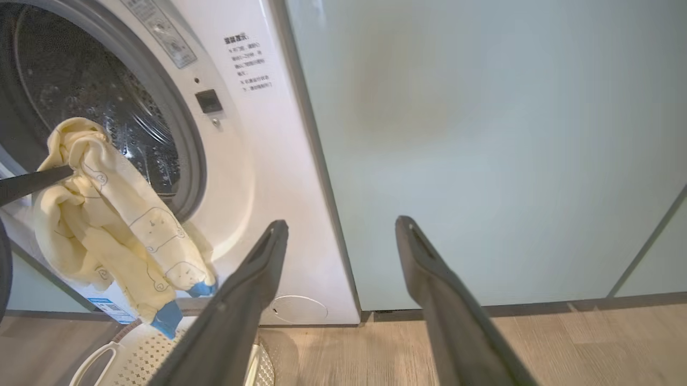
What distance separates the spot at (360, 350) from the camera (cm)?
The spot at (360, 350) sits 50.6 cm from the camera.
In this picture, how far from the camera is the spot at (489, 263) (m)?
The depth of the spot at (489, 263) is 0.382 m.
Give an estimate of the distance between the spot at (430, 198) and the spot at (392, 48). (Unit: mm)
Straight-line distance, the spot at (430, 198) to the spot at (392, 48): 172 mm.
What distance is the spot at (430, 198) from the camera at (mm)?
Looking through the camera, the spot at (430, 198) is about 314 mm away.
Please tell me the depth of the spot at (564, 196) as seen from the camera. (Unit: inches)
In camera coordinates, the spot at (564, 196) has a depth of 11.9 in.
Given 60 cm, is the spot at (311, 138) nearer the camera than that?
Yes.
